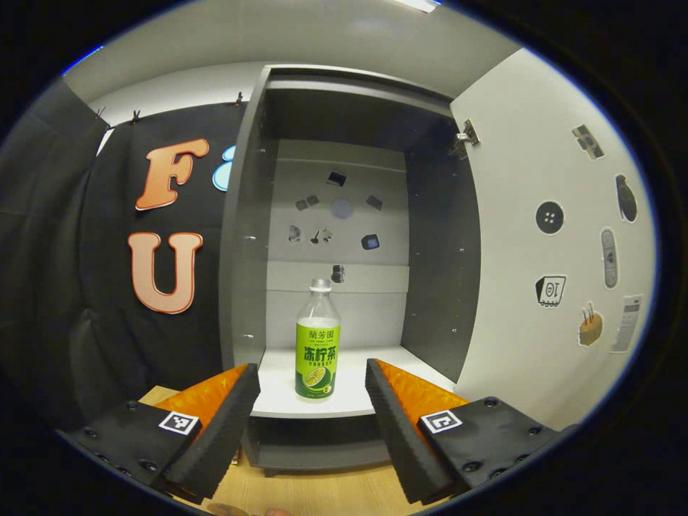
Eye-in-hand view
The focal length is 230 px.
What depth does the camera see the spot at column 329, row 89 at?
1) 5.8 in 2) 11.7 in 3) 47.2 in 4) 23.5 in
2) 11.7 in
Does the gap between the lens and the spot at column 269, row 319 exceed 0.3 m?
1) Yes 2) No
1) Yes
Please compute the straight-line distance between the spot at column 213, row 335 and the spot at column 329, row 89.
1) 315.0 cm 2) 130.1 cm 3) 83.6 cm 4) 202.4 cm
3) 83.6 cm
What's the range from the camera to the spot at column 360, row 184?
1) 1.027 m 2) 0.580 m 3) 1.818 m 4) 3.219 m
2) 0.580 m
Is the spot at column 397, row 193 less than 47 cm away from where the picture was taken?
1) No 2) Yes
1) No
